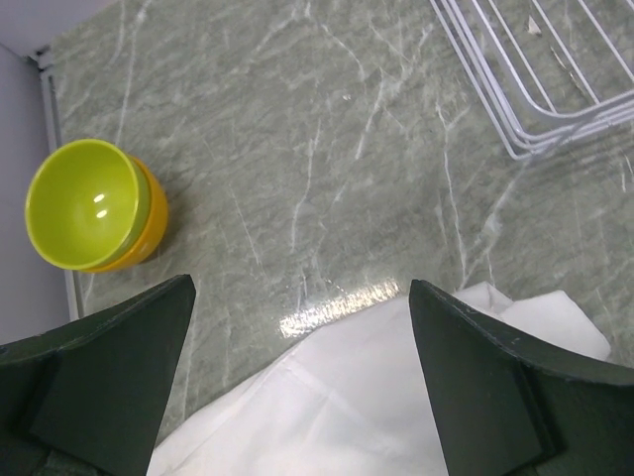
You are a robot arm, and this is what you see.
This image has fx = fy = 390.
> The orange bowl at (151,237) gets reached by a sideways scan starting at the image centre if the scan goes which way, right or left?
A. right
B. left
B. left
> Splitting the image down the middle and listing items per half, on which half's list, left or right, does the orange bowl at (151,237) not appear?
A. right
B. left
A. right
